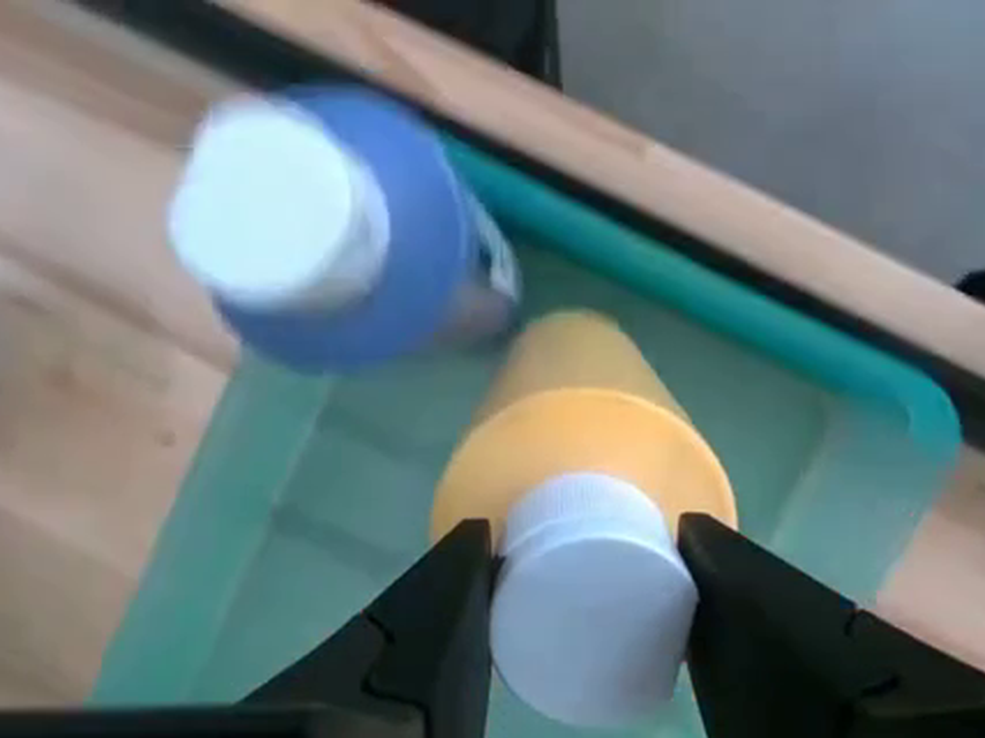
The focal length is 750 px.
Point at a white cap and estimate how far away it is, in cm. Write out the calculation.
Location: (596, 591)
Edges: (497, 586), (693, 615)
Span in the image = sqrt((693 - 497)^2 + (615 - 586)^2) = 198 px
True span ≈ 2.4 cm
Depth = focal length * true span / span in the image = 750 * 2.4 / 198 = 9.1 cm
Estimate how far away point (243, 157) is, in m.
0.098
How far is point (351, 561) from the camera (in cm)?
27.7
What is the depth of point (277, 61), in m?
0.253
